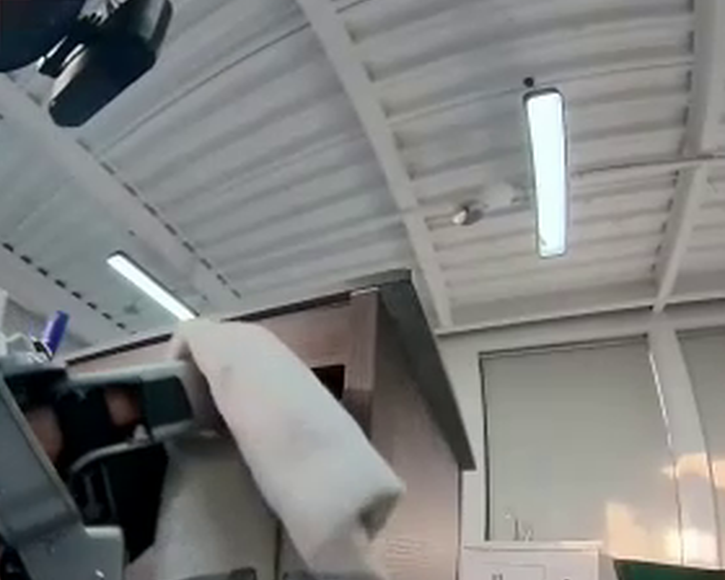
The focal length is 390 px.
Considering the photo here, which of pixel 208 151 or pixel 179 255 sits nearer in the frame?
pixel 208 151

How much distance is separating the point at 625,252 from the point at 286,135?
9.495ft

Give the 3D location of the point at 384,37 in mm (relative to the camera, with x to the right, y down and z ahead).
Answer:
(166, -1388, 2083)

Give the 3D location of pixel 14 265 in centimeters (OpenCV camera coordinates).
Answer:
(-378.2, -46.3, 331.4)

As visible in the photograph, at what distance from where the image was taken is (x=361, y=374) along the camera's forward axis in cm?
23.8

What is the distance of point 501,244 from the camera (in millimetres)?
3301

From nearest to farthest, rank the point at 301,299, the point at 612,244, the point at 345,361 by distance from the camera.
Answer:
the point at 345,361 → the point at 301,299 → the point at 612,244

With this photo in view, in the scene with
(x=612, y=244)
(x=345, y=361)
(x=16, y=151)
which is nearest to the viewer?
(x=345, y=361)

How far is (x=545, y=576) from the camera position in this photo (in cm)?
207.7

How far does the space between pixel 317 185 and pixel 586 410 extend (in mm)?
2980

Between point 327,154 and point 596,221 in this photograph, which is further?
point 596,221

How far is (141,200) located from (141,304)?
1.70m

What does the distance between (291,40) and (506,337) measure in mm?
3150

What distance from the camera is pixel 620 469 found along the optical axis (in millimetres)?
2919

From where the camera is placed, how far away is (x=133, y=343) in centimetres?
35.8

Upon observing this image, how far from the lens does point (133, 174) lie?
2.70 meters

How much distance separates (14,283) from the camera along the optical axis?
10.792ft

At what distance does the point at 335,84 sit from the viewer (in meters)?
2.30

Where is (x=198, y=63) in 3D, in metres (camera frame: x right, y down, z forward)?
(-0.902, -1.395, 2.114)

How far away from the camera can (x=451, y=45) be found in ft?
6.91

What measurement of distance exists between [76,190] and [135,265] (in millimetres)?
843

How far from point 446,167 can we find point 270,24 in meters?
1.42

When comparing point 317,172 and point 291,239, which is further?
point 291,239
